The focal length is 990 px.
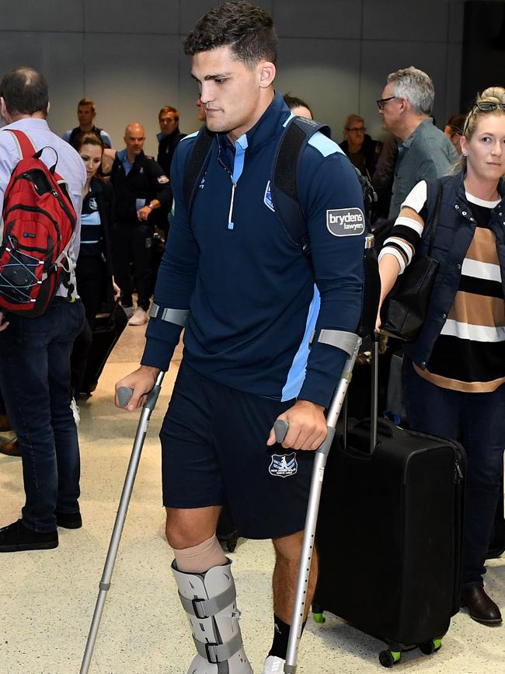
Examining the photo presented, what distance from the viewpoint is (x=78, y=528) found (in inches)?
161

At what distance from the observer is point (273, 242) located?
2.25 metres

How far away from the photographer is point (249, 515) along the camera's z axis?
242 cm

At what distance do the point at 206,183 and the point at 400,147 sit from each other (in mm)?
2520

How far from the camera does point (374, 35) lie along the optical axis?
13781 mm

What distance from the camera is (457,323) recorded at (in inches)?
123

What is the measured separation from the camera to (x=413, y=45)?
13914 mm

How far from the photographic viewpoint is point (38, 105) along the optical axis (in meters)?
3.68

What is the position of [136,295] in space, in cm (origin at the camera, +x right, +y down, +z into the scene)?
(-131, -46, 1113)

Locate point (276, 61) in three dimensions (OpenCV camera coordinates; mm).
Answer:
(55, -642, 2305)

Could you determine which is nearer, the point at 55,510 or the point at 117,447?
the point at 55,510

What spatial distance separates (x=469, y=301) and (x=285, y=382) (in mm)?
996

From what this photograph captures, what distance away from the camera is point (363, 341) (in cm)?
236

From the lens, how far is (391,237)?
3.06 m

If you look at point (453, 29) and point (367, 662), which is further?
point (453, 29)

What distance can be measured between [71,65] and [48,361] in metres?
9.83

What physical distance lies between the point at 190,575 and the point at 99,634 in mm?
898

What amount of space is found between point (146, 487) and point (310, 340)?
2.40 metres

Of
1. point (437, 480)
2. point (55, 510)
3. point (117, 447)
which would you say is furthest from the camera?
point (117, 447)

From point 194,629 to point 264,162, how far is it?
1.18 metres

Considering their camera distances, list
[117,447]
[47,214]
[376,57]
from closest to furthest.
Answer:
1. [47,214]
2. [117,447]
3. [376,57]

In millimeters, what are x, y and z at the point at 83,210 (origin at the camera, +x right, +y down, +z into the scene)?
(-962, -721, 5633)

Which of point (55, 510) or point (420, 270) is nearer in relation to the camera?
point (420, 270)
